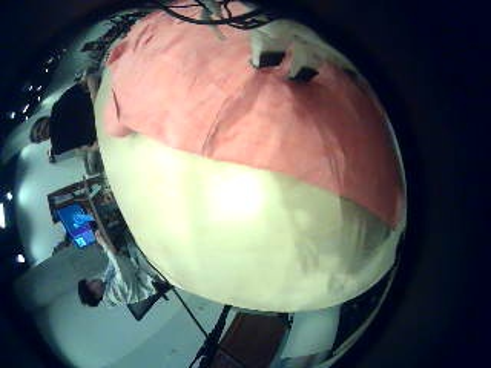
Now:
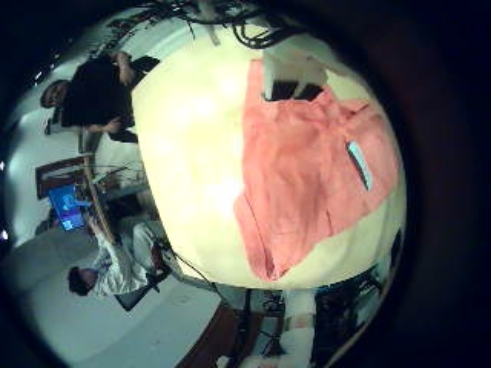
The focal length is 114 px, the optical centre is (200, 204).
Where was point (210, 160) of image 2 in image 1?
hidden
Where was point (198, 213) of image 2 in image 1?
[135, 199]
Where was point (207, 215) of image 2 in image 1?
[140, 198]
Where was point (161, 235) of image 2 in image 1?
hidden
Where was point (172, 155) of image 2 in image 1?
[110, 144]
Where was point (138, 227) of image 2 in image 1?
hidden
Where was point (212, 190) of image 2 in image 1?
[132, 164]
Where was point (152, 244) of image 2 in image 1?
hidden
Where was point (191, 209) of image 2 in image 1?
[129, 196]
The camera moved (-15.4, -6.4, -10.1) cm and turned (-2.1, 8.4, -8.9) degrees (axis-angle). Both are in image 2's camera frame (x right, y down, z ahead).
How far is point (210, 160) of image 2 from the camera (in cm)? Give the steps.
Match in image 1: hidden, so can't triangulate
Depth ~ 23.2 cm
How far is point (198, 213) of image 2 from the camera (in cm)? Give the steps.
Match in image 1: (135, 199)
Lens distortion: too large to triangulate
Depth ~ 29.3 cm
